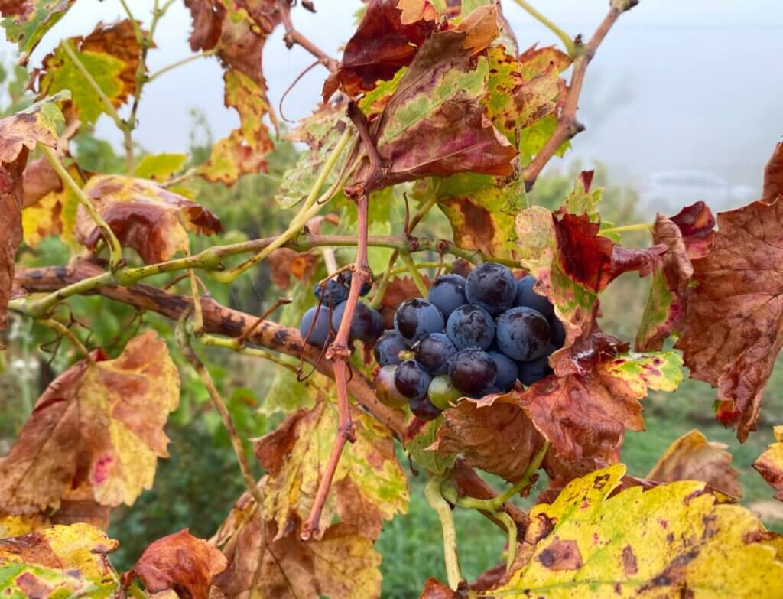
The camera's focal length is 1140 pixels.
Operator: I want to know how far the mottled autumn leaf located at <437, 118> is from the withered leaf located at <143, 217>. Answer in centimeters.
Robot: around 14.5 cm
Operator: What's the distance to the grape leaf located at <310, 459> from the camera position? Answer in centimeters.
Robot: around 40.0 cm
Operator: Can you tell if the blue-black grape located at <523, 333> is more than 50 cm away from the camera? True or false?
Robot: false
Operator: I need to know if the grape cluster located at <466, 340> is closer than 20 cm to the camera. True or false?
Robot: false
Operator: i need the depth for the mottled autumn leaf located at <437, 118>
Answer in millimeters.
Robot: around 334 mm
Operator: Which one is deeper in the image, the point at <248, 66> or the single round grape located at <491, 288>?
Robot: the point at <248, 66>
